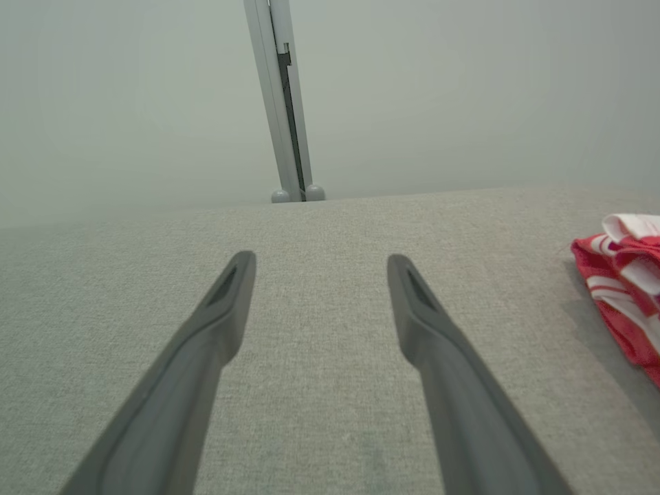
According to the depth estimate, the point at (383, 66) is 22 inches from the camera.
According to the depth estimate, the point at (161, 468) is 2 inches from the camera.
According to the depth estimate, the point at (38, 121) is 24 inches from the camera.
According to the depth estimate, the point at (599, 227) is 11 inches from the camera.
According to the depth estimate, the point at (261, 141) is 25 inches from the camera.
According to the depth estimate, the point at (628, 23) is 19 inches from the camera.
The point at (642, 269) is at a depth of 6 inches.
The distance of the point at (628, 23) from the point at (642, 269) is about 22 inches.
